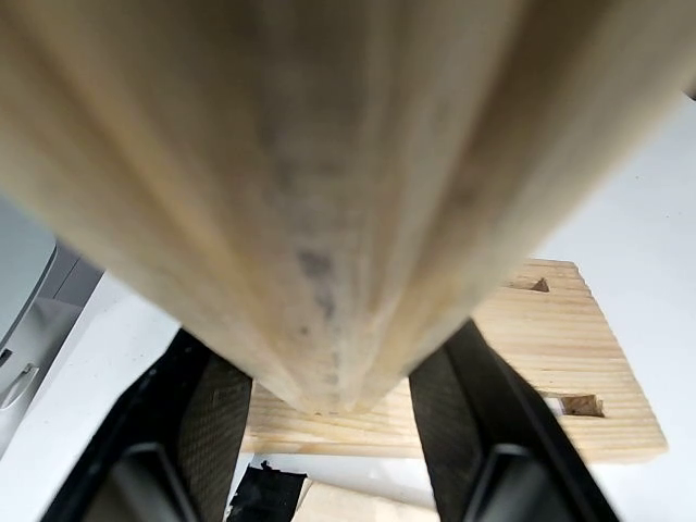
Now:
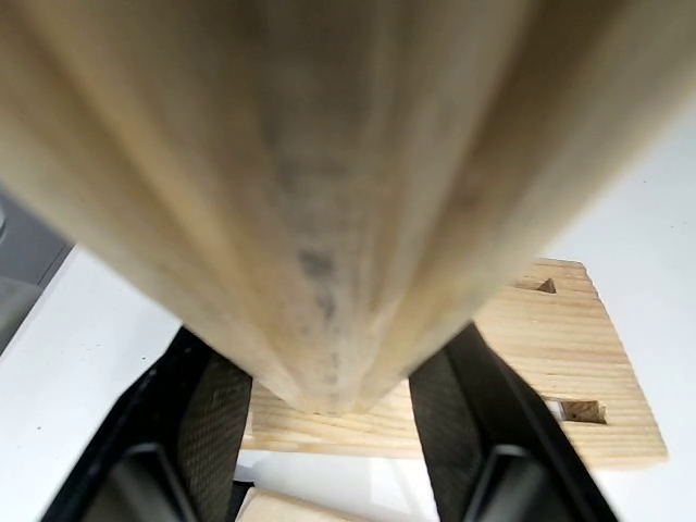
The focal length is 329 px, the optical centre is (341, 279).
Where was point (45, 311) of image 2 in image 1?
[92, 327]
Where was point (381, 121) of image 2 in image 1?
moved
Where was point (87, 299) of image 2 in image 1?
[132, 313]
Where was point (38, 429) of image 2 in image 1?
hidden
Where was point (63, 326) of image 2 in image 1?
[112, 340]
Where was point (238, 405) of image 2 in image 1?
on the gripper
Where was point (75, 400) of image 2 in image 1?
hidden
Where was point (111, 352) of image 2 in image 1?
hidden
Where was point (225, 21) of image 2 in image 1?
on the gripper
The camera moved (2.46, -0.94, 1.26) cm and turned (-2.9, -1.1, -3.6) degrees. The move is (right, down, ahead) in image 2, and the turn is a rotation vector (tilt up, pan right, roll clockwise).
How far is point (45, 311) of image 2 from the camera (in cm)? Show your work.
In image 1: (92, 327)
Lens distortion: small
Without the rotation = (92, 327) rotated by (2.9, 1.1, 3.6) degrees = (101, 294)
Parallax in x = 101 - 45 = 56 px
Pixels from centre = 101 - 341 = -240 px
Depth = (focal length * move right - pixels from centre * move ahead) / parallax = (329 * 2.46 - (-240) * 1.26) / 56 = (809.34 - (-302.4)) / 56 = 1111.74 / 56 = 19.9 cm
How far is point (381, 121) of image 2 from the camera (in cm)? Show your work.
In image 1: it moved, so can't triangulate
Depth by eye ~ 3.6 cm
